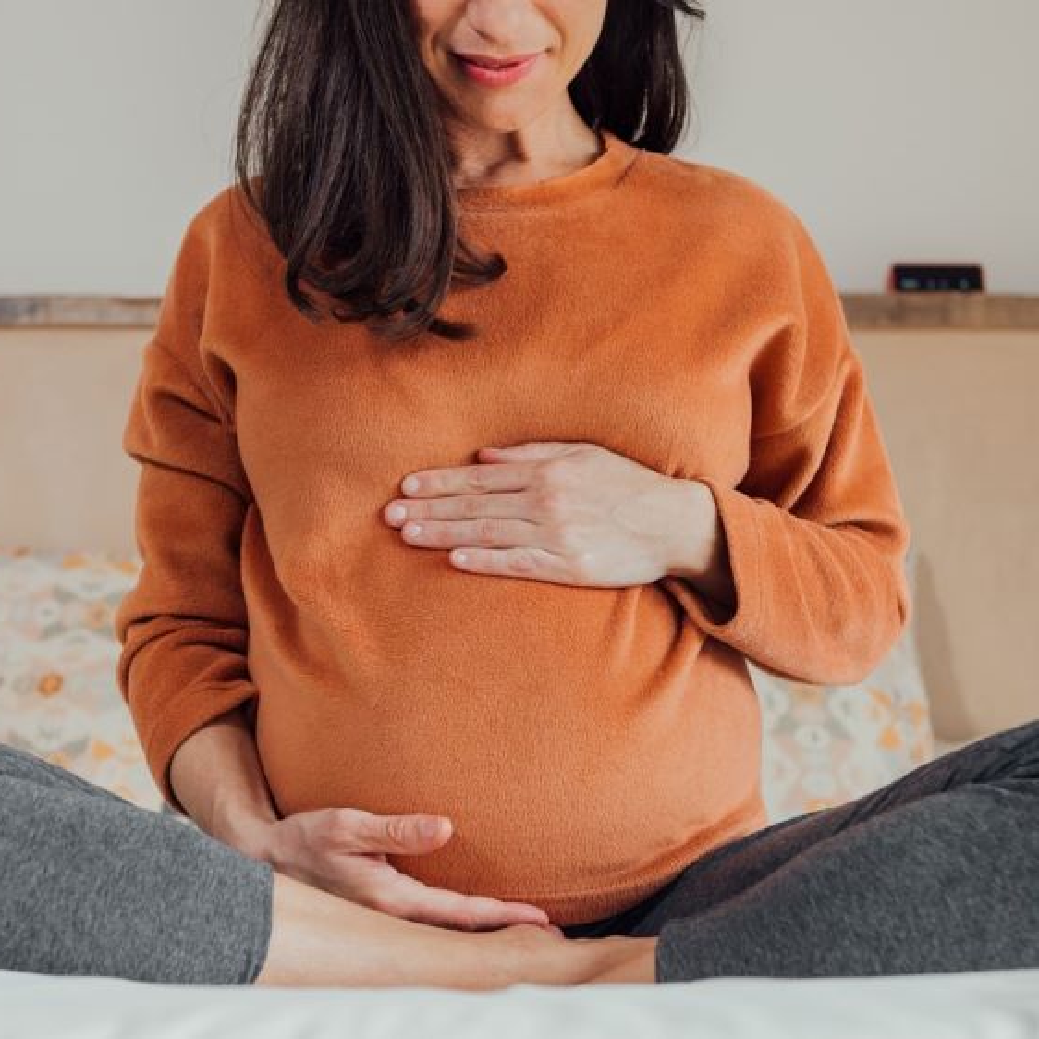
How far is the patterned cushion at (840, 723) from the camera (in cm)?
206.4
